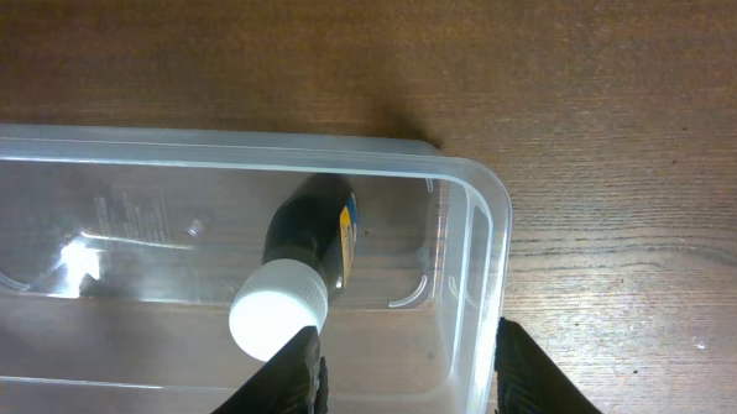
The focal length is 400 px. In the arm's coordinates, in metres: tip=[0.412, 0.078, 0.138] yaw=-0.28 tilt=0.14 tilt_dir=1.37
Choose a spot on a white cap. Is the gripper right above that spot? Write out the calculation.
White cap: at (278, 305)
Going straight down, the gripper lands at: (396, 188)
Error right in the image ≈ -0.038 m
Error up in the image ≈ -0.011 m
Image right, in the arm's axes = (cos(yaw), sin(yaw)) = (cos(-0.28), sin(-0.28)) = (0.961, -0.276)
Image up, in the arm's axes = (-sin(yaw), cos(yaw)) = (0.276, 0.961)
Move = error right * image right + error up * image up = -0.038 * (0.961, -0.276) + (-0.011) * (0.276, 0.961) = (-0.040, 0.000) m
New position = tip + move = (0.412, 0.078) + (-0.040, 0.000) = (0.372, 0.078) m
Distance to move = sqrt((-0.040)^2 + 0.000^2) = 0.040 m
Lined up (within 0.02 m)? 0.040 >= 0.02, so no
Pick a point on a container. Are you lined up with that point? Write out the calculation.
Container: at (139, 207)
Going straight down, the gripper lands at: (396, 188)
Error right in the image ≈ -0.157 m
Error up in the image ≈ -0.013 m
Image right, in the arm's axes = (cos(yaw), sin(yaw)) = (cos(-0.28), sin(-0.28)) = (0.961, -0.276)
Image up, in the arm's axes = (-sin(yaw), cos(yaw)) = (0.276, 0.961)
Move = error right * image right + error up * image up = -0.157 * (0.961, -0.276) + (-0.013) * (0.276, 0.961) = (-0.154, 0.031) m
New position = tip + move = (0.412, 0.078) + (-0.154, 0.031) = (0.258, 0.109) m
Distance to move = sqrt((-0.154)^2 + 0.031^2) = 0.157 m
Lined up (within 0.02 m)? 0.157 >= 0.02, so no
